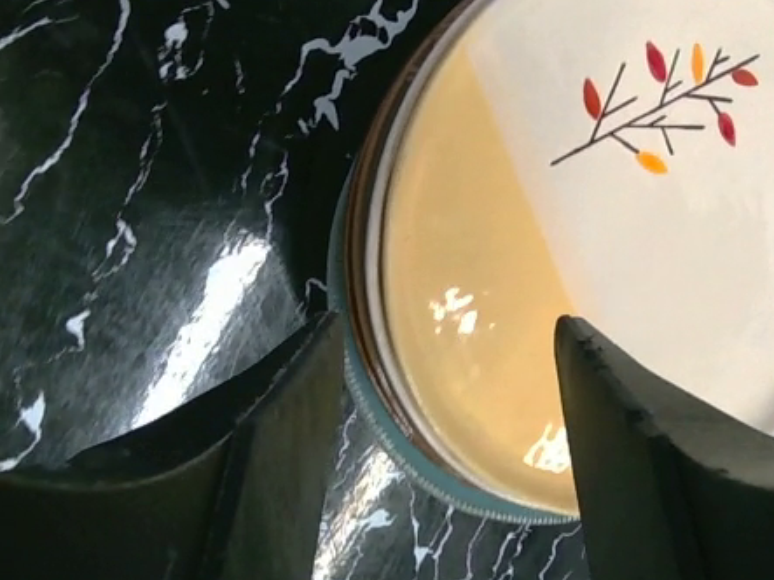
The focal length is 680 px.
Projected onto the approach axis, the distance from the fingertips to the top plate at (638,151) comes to 9 cm.
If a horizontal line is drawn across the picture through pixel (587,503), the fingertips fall above it.
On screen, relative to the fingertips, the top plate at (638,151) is higher.
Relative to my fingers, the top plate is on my right.
